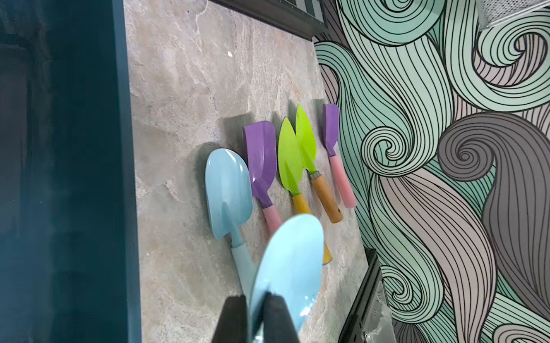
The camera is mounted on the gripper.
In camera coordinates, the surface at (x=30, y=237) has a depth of sixteen centimetres.
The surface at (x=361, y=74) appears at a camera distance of sixty-four centimetres.
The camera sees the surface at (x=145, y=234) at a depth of twenty-two centimetres.
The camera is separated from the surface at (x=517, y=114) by fifty-four centimetres.
